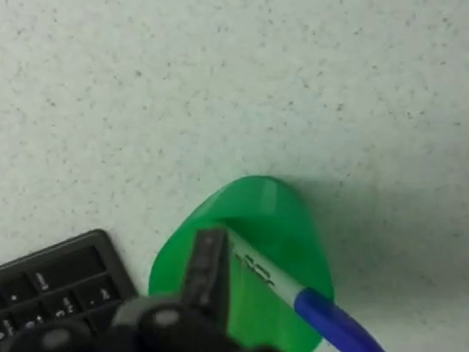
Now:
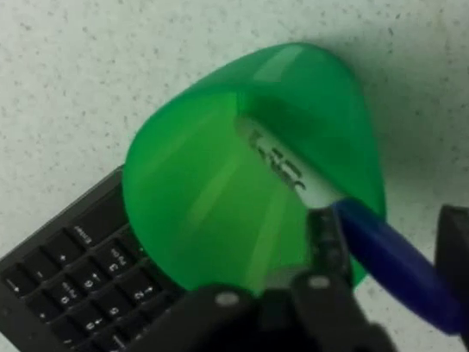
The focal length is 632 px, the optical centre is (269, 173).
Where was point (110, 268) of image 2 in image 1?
[56, 314]
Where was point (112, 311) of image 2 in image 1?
out of view
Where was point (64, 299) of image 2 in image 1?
out of view
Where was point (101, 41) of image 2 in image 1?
[115, 132]
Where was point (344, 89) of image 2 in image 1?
[308, 218]
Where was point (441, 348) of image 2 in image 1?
out of view
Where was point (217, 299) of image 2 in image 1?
on the gripper
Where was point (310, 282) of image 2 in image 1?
on the gripper
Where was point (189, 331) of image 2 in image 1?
on the gripper
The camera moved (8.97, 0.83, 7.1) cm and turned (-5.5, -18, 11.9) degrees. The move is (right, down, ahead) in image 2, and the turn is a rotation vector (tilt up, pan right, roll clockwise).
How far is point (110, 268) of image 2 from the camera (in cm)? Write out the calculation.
Same point in image 1: (56, 314)
Lens distortion: small
With the camera's turn undone = (56, 314) rotated by (5.5, 18, -11.9) degrees = (288, 265)
Disparity in x = 288 − 110 = 178 px
Pixels from centre = 288 − 269 = 19 px
Depth = (focal length × move right − pixels from centre × move ahead) ÷ disparity = (632 × 8.97 − 19 × 7.1) ÷ 178 = (5669.04 − 134.9) ÷ 178 = 5534.14 ÷ 178 = 31.1 cm
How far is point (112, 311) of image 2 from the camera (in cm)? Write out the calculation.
Same point in image 1: out of view, so can't triangulate
Depth by eye ≈ 32.5 cm
